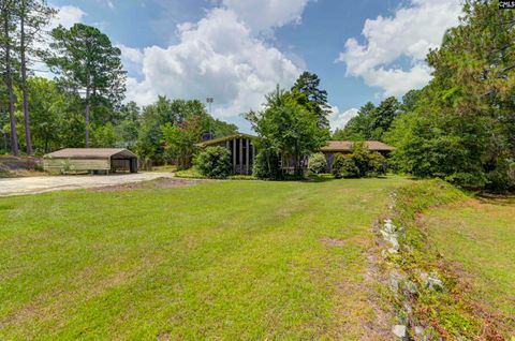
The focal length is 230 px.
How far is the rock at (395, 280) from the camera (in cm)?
316.8
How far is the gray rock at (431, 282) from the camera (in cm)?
342.0
